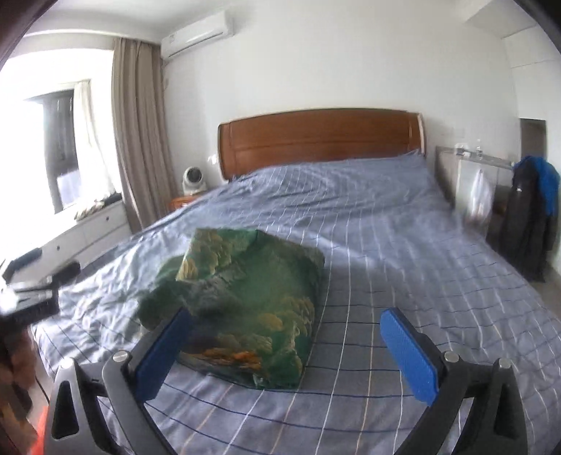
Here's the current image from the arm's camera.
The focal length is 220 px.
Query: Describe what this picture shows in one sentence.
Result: A gripper with blue-padded fingers is held over a bed with a grey-blue patterned cover and a crumpled dark green and brown patterned cloth on it, in front of a brown wooden headboard.
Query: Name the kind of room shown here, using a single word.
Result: Bedroom
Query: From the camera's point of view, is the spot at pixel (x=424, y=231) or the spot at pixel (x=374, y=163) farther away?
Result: The spot at pixel (x=374, y=163)
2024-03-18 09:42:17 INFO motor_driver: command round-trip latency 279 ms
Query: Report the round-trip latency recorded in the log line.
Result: The recorded round-trip latency is 279 ms.
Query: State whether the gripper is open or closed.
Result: The gripper is open.
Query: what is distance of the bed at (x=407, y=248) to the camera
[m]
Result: 0.61 m
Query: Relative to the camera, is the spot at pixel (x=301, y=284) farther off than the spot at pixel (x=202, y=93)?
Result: No
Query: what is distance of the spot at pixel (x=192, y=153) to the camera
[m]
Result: 2.34 m
